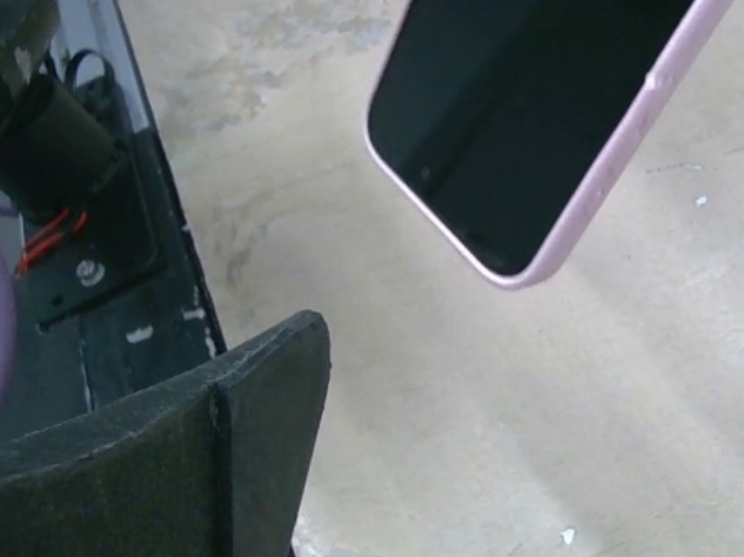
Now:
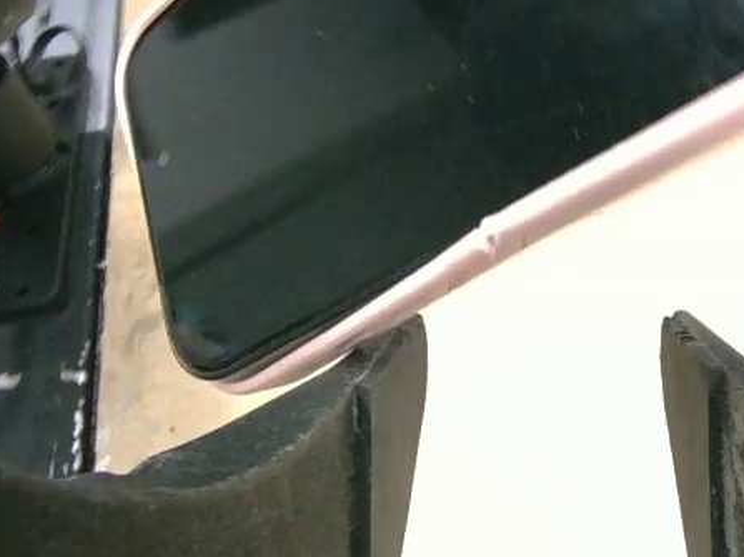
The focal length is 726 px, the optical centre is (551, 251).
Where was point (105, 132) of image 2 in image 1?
[150, 128]
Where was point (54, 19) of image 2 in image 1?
[71, 47]
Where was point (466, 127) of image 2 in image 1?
moved
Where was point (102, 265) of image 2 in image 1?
[185, 227]
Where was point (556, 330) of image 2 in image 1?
hidden
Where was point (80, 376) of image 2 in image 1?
[199, 313]
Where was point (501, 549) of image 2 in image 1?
[592, 331]
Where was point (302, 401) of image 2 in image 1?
on the gripper
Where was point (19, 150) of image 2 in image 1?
[86, 153]
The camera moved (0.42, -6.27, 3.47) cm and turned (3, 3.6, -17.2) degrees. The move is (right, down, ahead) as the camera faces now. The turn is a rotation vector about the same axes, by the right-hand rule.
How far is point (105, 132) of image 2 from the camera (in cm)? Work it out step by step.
In image 1: (150, 128)
Lens distortion: small
With the camera's turn undone = (150, 128) rotated by (-3, -3.6, 17.2) degrees = (145, 40)
Parallax in y = 40 - 132 = -92 px
Pixels from centre = 40 - 251 = -211 px
Depth = (focal length * move down - pixels from centre * move ahead) / parallax = (726 * (-6.27) - (-211) * 3.47) / (-92) = (-4552.02 - (-732.17)) / (-92) = -3819.85 / (-92) = 41.5 cm
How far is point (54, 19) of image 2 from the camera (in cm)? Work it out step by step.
In image 1: (71, 47)
Lens distortion: too large to triangulate
Estimated depth: about 48.5 cm
